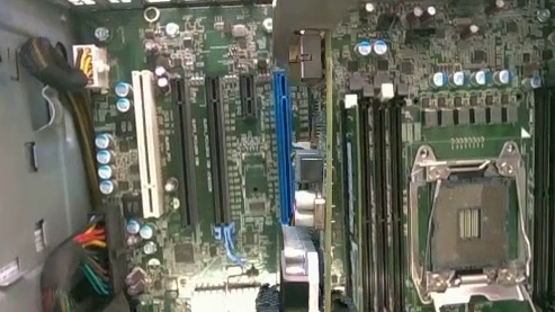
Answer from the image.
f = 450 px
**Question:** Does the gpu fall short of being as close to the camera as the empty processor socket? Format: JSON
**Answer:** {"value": "no"}

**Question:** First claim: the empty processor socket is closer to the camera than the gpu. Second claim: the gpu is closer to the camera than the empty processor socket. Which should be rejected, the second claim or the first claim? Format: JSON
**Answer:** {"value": "the first claim"}

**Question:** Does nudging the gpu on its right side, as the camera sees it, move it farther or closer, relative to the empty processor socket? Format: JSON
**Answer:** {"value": "farther"}

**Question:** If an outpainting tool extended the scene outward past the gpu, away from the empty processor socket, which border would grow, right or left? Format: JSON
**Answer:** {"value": "left"}

